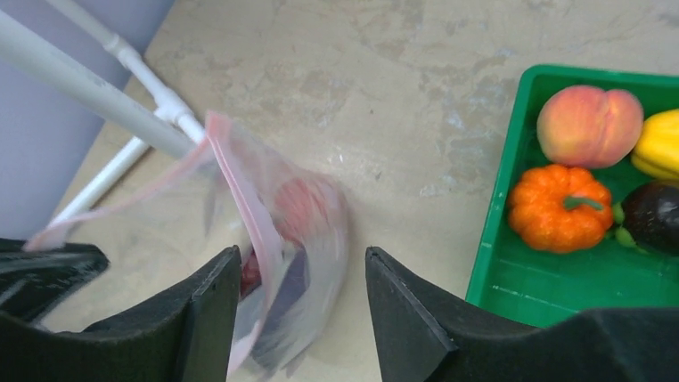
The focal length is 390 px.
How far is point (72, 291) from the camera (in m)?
0.200
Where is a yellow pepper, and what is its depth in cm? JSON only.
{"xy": [656, 149], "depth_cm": 32.8}
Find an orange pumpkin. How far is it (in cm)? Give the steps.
Location: (560, 200)
Edges: (560, 165), (560, 253)
Apparent size = 253 - 165 = 88 px
Actual size: about 7.8 cm
Distance from the camera = focal length * actual size / apparent size = 390 * 7.8 / 88 = 34.6 cm
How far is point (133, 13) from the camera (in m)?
0.654
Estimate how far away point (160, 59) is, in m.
0.648
